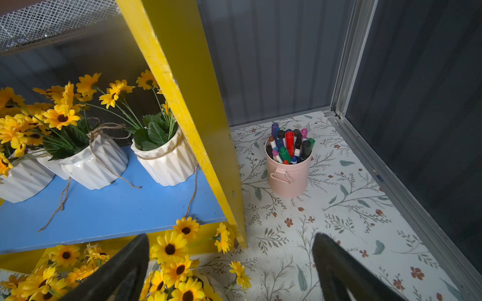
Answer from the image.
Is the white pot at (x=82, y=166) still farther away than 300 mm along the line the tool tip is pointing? No
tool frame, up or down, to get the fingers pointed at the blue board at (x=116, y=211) down
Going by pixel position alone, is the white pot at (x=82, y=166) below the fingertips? No
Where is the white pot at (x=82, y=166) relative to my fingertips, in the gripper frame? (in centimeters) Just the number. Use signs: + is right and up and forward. -26.9, -7.2, 18.7
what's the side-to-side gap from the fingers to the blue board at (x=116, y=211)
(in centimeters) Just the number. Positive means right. -20.9
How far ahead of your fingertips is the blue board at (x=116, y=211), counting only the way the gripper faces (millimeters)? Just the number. 153
